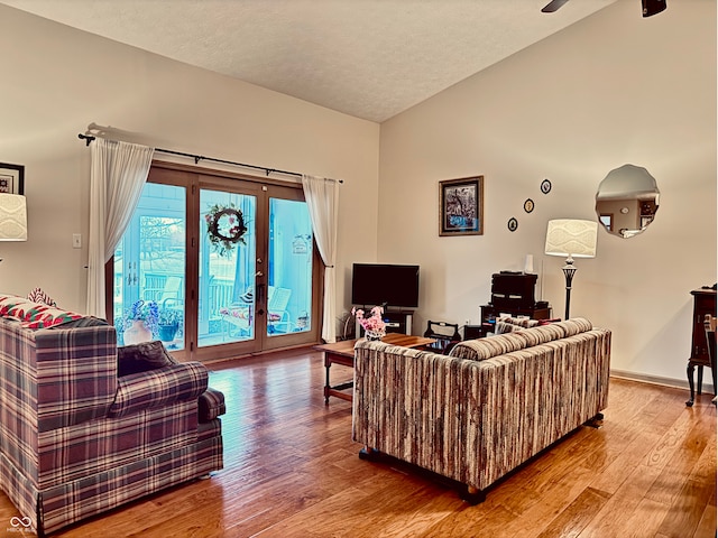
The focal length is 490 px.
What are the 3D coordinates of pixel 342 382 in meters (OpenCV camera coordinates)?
(-0.16, 1.09, 4.66)

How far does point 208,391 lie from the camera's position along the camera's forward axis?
8.95ft

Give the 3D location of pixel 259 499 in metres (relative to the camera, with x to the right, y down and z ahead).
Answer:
(-0.51, 1.18, 2.51)

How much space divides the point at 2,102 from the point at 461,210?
493cm

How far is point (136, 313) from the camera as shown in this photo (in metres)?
4.91

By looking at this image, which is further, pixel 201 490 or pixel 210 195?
pixel 210 195

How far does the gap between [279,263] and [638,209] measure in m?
4.09

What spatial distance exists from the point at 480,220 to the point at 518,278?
117cm

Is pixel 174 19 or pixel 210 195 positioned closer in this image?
pixel 174 19

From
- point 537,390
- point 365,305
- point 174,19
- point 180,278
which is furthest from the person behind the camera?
point 365,305

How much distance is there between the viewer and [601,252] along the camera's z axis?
527 centimetres

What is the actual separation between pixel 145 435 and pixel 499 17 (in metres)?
4.95

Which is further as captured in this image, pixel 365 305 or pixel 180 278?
pixel 365 305

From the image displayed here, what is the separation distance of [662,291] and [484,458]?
3.47 metres

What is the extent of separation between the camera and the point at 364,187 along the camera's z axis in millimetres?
7172

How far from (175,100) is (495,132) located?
3736 millimetres

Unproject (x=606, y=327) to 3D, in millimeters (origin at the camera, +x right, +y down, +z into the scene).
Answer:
(2654, 632, 5242)

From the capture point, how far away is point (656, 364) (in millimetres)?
4914

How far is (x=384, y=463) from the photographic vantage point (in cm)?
296

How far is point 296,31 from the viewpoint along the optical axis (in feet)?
15.6

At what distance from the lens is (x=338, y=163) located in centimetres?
676

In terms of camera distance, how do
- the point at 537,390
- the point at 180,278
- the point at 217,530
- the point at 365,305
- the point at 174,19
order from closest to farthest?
the point at 217,530
the point at 537,390
the point at 174,19
the point at 180,278
the point at 365,305

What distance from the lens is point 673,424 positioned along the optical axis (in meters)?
3.71
